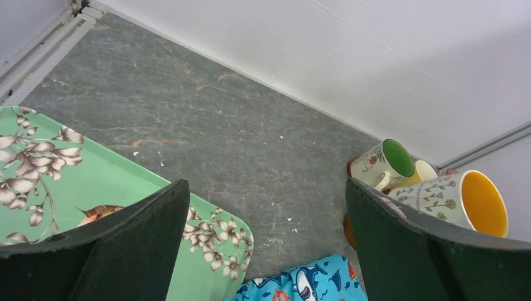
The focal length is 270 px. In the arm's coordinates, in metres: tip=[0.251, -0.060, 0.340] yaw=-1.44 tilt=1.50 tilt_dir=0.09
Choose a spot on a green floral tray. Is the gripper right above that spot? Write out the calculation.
Green floral tray: at (69, 181)
Going straight down, the gripper lands at: (164, 280)
Offset right in the image ≈ -0.161 m
Offset up in the image ≈ 0.122 m
Image right, in the arm's axes = (cos(yaw), sin(yaw)) = (cos(-1.44), sin(-1.44)) = (0.130, -0.991)
Image up, in the arm's axes = (-sin(yaw), cos(yaw)) = (0.991, 0.130)
Move = offset right * image right + offset up * image up = -0.161 * (0.130, -0.991) + 0.122 * (0.991, 0.130) = (0.100, 0.175) m
Goal = tip + move = (0.251, -0.060) + (0.100, 0.175) = (0.351, 0.115) m
Length of the move = sqrt(0.100^2 + 0.175^2) = 0.202 m
Lined up (within 0.02 m)? 0.202 >= 0.02, so no
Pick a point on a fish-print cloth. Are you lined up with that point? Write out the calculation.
Fish-print cloth: at (321, 280)
Going straight down, the gripper lands at: (164, 280)
Offset right in the image ≈ 0.252 m
Offset up in the image ≈ 0.012 m
Image right, in the arm's axes = (cos(yaw), sin(yaw)) = (cos(-1.44), sin(-1.44)) = (0.130, -0.991)
Image up, in the arm's axes = (-sin(yaw), cos(yaw)) = (0.991, 0.130)
Move = offset right * image right + offset up * image up = 0.252 * (0.130, -0.991) + 0.012 * (0.991, 0.130) = (0.045, -0.248) m
Goal = tip + move = (0.251, -0.060) + (0.045, -0.248) = (0.296, -0.308) m
Length of the move = sqrt(0.045^2 + (-0.248)^2) = 0.252 m
Lined up (within 0.02 m)? 0.252 >= 0.02, so no
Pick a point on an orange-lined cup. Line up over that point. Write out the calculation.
Orange-lined cup: at (459, 197)
Going straight down, the gripper lands at: (164, 280)
Offset right in the image ≈ 0.257 m
Offset up in the image ≈ 0.057 m
Image right, in the arm's axes = (cos(yaw), sin(yaw)) = (cos(-1.44), sin(-1.44)) = (0.130, -0.991)
Image up, in the arm's axes = (-sin(yaw), cos(yaw)) = (0.991, 0.130)
Move = offset right * image right + offset up * image up = 0.257 * (0.130, -0.991) + 0.057 * (0.991, 0.130) = (0.090, -0.247) m
Goal = tip + move = (0.251, -0.060) + (0.090, -0.247) = (0.341, -0.307) m
Length of the move = sqrt(0.090^2 + (-0.247)^2) = 0.263 m
Lined up before the move (within 0.02 m)? 0.263 >= 0.02, so no
